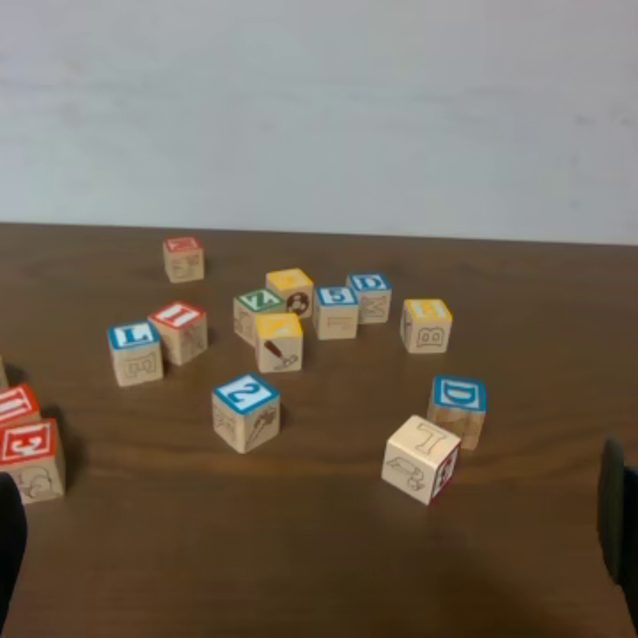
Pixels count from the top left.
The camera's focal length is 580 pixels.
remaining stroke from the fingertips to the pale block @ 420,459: 6.8 inches
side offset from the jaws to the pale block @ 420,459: right by 2.3 inches
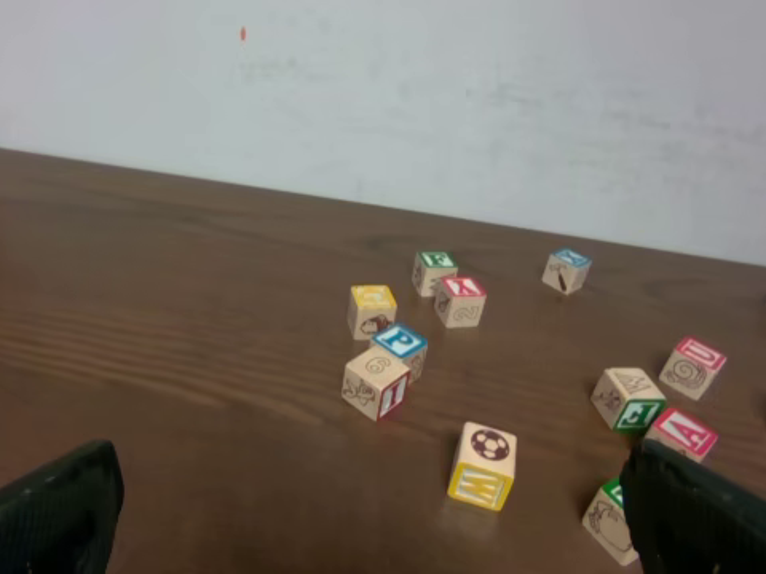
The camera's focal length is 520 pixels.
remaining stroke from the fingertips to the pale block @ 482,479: 5.1 inches
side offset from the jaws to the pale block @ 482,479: right by 2.4 inches
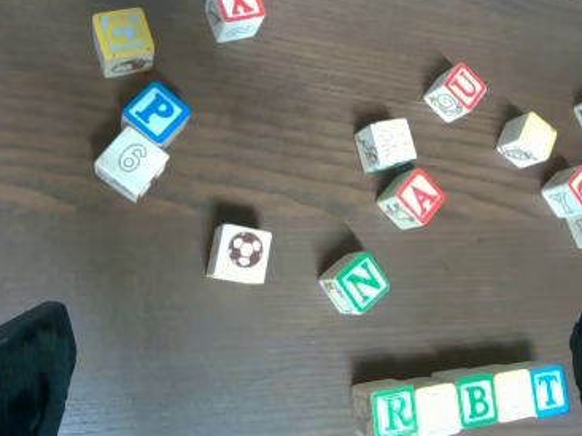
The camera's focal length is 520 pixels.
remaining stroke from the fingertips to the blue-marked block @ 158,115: 8.4 inches
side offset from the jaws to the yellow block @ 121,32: left by 4.7 inches
